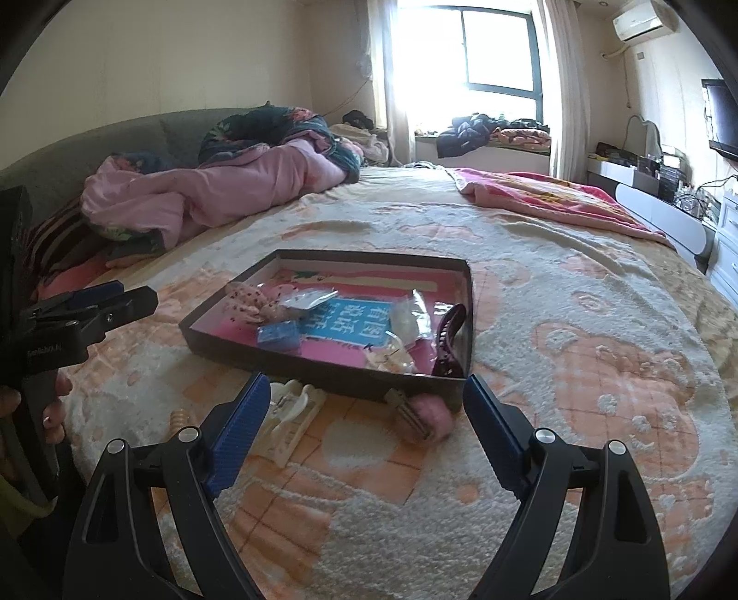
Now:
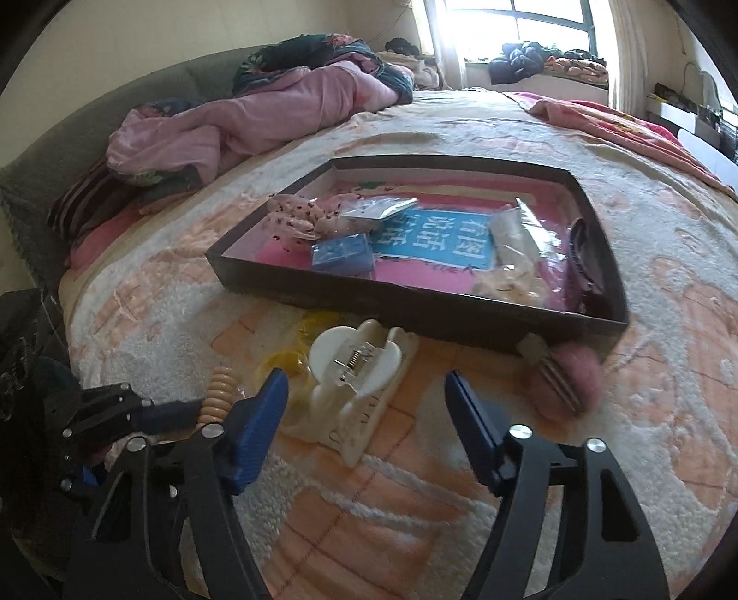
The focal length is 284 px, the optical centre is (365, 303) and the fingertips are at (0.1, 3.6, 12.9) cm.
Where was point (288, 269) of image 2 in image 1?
[240, 344]
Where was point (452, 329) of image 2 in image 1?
[347, 387]
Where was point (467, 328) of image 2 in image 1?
[356, 387]
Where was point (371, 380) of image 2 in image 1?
[290, 413]
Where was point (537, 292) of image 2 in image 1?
[406, 362]
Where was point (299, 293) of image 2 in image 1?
[247, 362]
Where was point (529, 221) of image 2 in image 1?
[418, 309]
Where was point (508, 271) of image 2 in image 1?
[388, 349]
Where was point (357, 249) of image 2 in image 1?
[288, 332]
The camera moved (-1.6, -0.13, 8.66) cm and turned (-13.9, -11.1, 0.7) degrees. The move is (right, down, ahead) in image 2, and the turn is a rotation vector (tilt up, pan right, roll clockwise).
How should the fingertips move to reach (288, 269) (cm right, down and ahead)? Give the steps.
In image 1: (240, 344)
Lens distortion: too large to triangulate
Depth: about 16.9 cm
Right of the camera = (x - centre x) * depth / focal length = (288 - 365) * 16.9 / 284 = -4.6 cm
Down from the camera = (y - centre y) * depth / focal length = (269 - 303) * 16.9 / 284 = -2.0 cm
From the fingertips = (right, down, depth) - fingertips = (-4.6, -2.0, 16.9) - (0.1, 3.6, 12.9) = (-4.7, -5.6, 4.0) cm
Between the fingers? no
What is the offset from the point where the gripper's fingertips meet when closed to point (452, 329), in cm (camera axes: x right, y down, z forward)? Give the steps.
In image 1: (347, 387)
Lens distortion: too large to triangulate
Depth: about 14.3 cm
Right of the camera: about 4.5 cm
Down from the camera: about 1.4 cm
From the fingertips = (right, down, depth) - fingertips = (4.5, 1.4, 14.3) - (0.1, 3.6, 12.9) = (4.4, -2.2, 1.4) cm
Between the fingers? no
